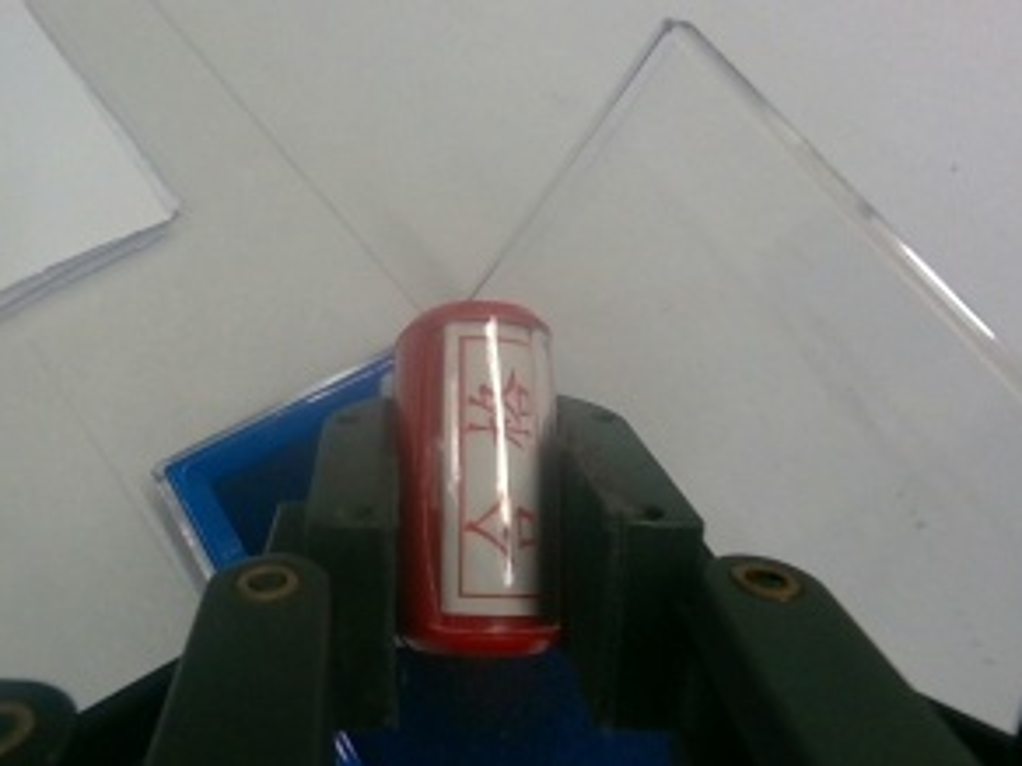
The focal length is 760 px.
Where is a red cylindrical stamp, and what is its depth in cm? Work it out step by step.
Position in the image: (477, 393)
Edges: (474, 302), (479, 652)
Size in pixels = √((479 - 474)² + (652 - 302)²) = 350 px
Actual size ≈ 4.4 cm
Distance from the camera = focal length · actual size / size in pixels = 760 · 4.4 / 350 = 9.6 cm
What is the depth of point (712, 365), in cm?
21.3
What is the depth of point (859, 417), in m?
0.211
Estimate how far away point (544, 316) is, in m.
0.215
